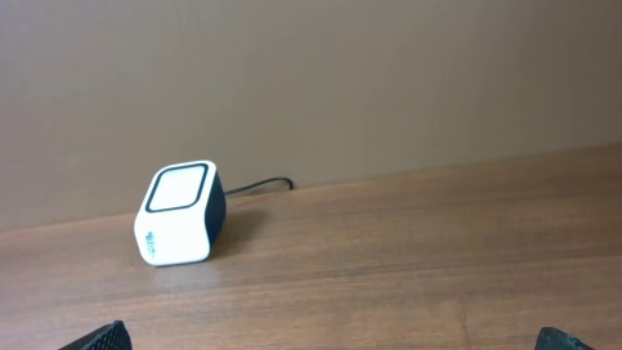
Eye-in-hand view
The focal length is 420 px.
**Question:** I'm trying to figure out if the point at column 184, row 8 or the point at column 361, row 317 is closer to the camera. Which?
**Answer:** the point at column 361, row 317

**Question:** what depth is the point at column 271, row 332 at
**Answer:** 369 millimeters

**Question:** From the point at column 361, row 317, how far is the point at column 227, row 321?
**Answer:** 129 millimeters

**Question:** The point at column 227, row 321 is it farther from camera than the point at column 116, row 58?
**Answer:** no

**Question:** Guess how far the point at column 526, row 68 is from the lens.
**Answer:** 549 millimeters

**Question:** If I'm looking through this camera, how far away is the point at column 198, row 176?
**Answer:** 546 millimeters

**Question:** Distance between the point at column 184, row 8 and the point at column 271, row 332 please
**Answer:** 430 millimeters

